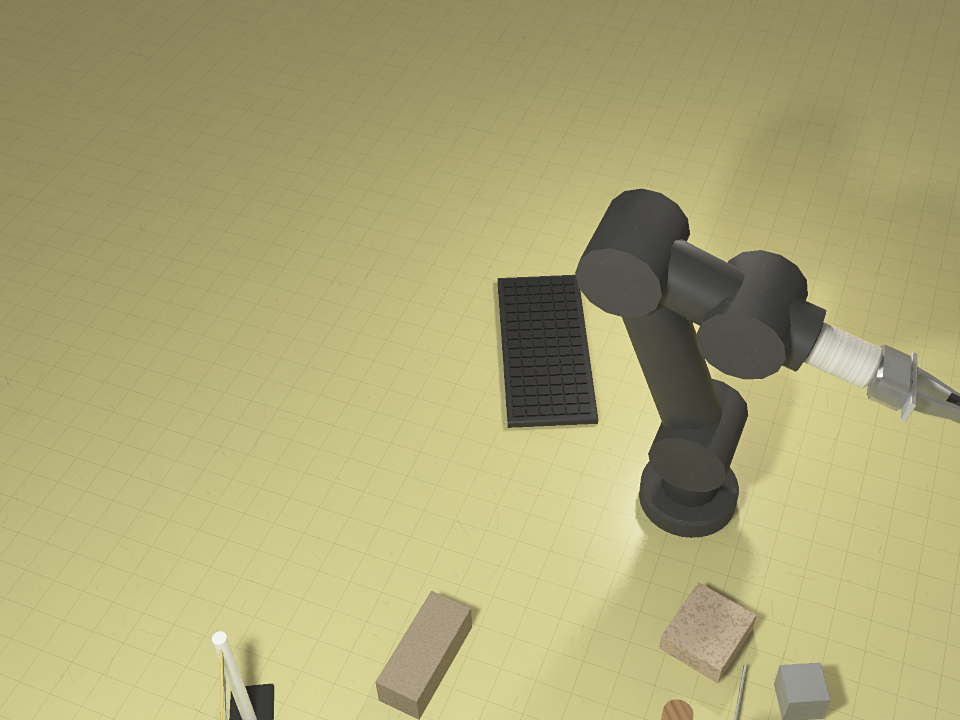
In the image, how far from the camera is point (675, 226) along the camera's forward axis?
1.310 meters

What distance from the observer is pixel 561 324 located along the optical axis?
1808mm

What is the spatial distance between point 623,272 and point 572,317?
0.539 metres

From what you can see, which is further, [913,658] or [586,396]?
[586,396]

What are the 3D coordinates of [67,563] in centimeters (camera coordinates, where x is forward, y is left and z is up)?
(155.7, 54.5, -26.9)

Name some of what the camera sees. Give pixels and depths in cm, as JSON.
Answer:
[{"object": "box", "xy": [707, 632], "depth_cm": 142.9}]

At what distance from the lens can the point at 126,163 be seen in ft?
6.990

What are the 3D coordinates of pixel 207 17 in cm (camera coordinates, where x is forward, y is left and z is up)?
(245.6, 56.8, 71.4)

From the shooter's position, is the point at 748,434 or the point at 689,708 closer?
the point at 689,708

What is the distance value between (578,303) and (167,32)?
1145mm

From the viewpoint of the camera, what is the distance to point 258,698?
1405 mm

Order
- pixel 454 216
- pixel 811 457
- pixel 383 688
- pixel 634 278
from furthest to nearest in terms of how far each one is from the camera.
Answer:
1. pixel 454 216
2. pixel 811 457
3. pixel 383 688
4. pixel 634 278

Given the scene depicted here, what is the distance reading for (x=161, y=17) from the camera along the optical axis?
96.86 inches

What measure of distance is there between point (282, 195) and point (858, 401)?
1.021m

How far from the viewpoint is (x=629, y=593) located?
150.6 centimetres

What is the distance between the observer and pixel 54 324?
185.8 centimetres

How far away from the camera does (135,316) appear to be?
186.6 centimetres

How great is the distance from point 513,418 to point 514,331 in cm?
17.0
